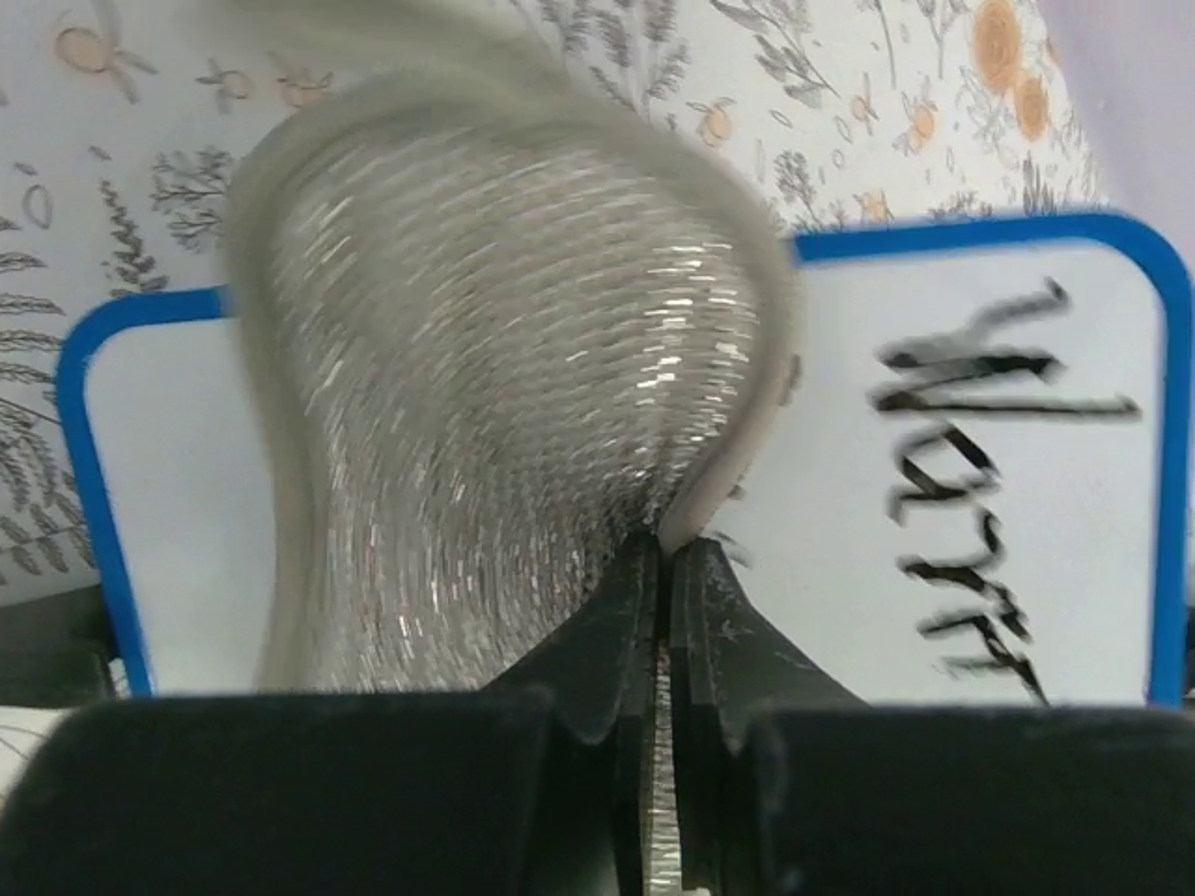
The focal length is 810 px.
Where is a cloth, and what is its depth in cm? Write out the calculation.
Position in the image: (493, 430)
Opposite edges: (245, 352), (793, 307)
Apparent size = sqrt((793 - 245)^2 + (352 - 307)^2) = 550 px
Real size ≈ 9.0 cm
Distance from the camera = focal length * real size / apparent size = 810 * 9.0 / 550 = 13.3 cm
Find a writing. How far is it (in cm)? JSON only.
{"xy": [977, 506], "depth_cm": 14.5}
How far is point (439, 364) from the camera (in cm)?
13.1
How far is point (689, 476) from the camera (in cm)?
13.9
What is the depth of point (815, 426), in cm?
14.3
